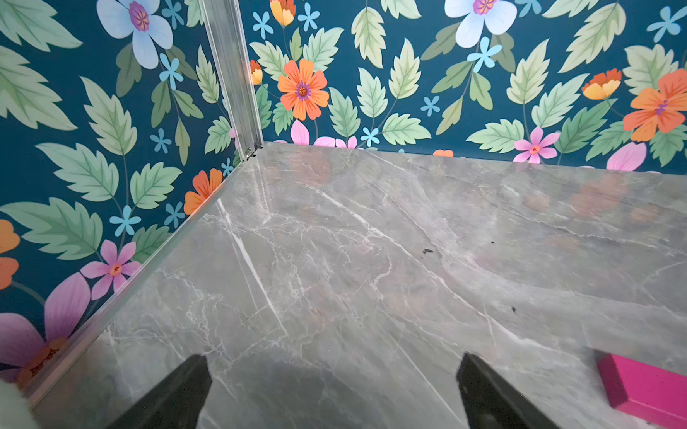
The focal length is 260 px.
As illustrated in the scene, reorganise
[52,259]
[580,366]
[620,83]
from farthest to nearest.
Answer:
1. [620,83]
2. [52,259]
3. [580,366]

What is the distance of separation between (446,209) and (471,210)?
0.029 meters

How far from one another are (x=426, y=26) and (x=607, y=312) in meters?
0.348

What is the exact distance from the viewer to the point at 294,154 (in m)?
0.435

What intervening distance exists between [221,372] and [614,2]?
508mm

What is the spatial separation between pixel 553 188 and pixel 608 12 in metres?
0.185

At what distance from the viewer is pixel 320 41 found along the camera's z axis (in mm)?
382

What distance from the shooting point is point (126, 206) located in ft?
0.927

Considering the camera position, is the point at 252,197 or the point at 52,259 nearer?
the point at 52,259

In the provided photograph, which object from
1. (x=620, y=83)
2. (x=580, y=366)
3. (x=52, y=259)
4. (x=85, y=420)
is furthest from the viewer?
(x=620, y=83)

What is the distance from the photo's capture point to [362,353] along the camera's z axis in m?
0.188

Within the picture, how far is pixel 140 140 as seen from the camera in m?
0.293

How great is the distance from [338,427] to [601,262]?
0.280m

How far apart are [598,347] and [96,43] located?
488mm

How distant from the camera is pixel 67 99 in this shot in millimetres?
226

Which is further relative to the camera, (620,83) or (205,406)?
(620,83)

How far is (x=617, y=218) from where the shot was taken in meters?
0.302

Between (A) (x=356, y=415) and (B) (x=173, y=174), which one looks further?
(B) (x=173, y=174)

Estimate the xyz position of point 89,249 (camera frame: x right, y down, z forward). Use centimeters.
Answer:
(-24.9, 3.2, 25.0)

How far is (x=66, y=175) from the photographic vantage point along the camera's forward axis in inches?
8.99

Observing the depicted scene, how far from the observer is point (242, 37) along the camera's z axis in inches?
15.91

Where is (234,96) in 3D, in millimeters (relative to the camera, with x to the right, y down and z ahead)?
(-180, -181, 429)

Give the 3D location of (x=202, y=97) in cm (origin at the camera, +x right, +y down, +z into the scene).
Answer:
(-20.3, -15.8, 37.6)
